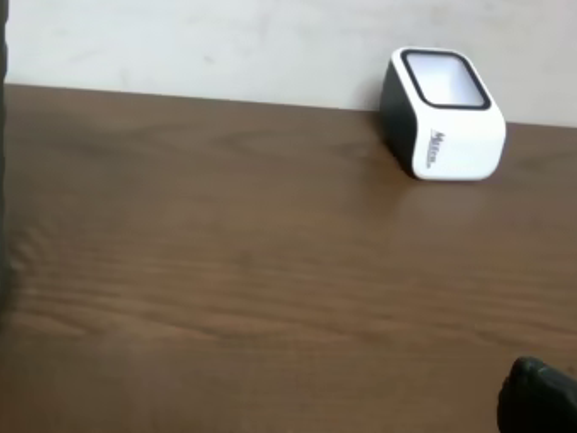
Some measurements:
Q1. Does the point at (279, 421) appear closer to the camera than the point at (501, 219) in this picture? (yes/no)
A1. yes

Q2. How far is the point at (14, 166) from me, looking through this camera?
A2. 43.1 cm

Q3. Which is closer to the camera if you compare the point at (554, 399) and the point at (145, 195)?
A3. the point at (554, 399)

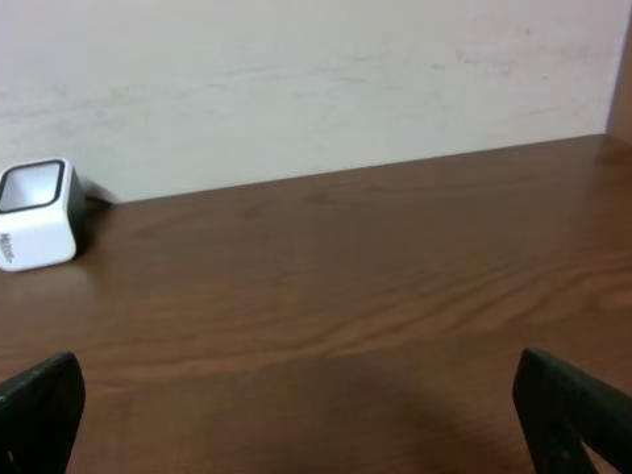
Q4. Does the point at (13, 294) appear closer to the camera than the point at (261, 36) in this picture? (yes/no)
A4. yes

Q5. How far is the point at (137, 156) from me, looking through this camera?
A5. 55.7 cm

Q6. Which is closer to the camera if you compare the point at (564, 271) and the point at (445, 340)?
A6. the point at (445, 340)

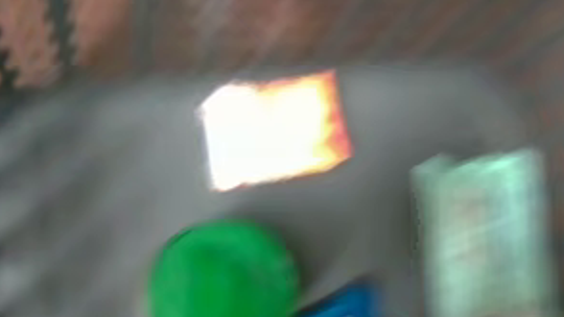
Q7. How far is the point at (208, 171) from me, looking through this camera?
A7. 37.7 cm

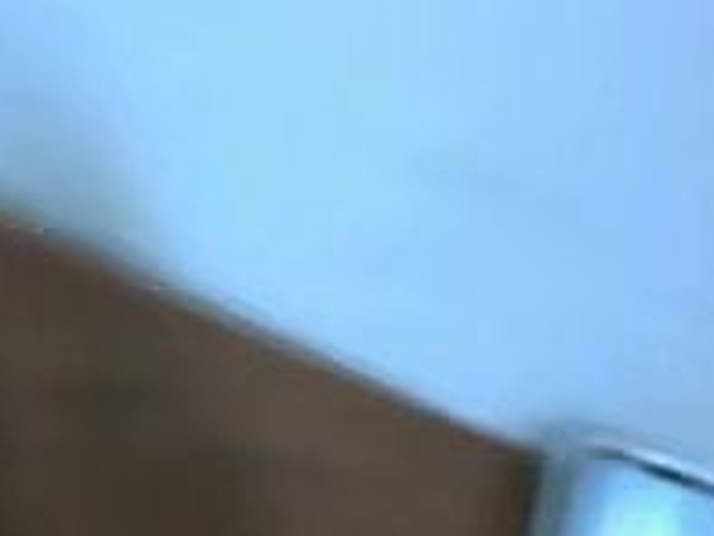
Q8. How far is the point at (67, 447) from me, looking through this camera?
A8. 57.9 cm

